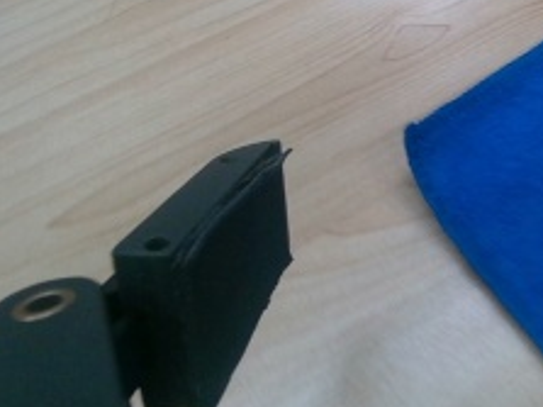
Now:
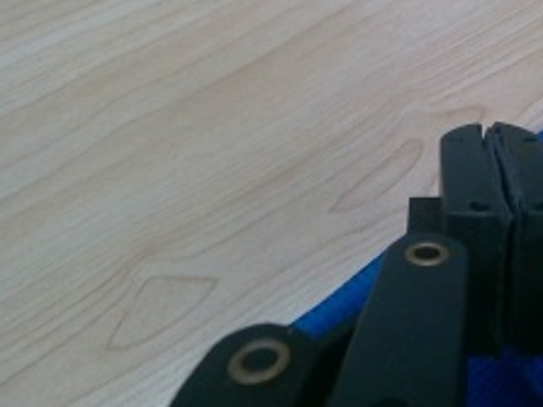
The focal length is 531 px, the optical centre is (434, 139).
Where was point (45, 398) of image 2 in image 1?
[349, 83]
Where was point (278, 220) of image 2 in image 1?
out of view
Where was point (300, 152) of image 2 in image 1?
out of view
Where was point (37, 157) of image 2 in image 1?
out of view
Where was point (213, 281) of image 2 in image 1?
[446, 27]
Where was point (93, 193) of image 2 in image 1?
out of view
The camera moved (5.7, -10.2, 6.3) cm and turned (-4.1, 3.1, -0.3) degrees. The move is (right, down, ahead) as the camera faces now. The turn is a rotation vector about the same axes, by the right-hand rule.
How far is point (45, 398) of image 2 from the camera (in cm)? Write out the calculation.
Same point in image 1: (349, 83)
Lens distortion: small
With the camera's turn undone = (349, 83) rotated by (4.1, -3.1, 0.3) degrees = (319, 43)
Disparity in y = 43 - 398 = -355 px
Pixels from centre = 43 - 139 = -96 px
Depth = (focal length * move down - pixels from centre * move ahead) / disparity = (531 * (-10.2) - (-96) * 6.3) / (-355) = (-5416.2 - (-604.8)) / (-355) = -4811.4 / (-355) = 13.6 cm
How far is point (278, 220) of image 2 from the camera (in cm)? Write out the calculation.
Same point in image 1: out of view, so can't triangulate
Depth by eye ~ 16.0 cm
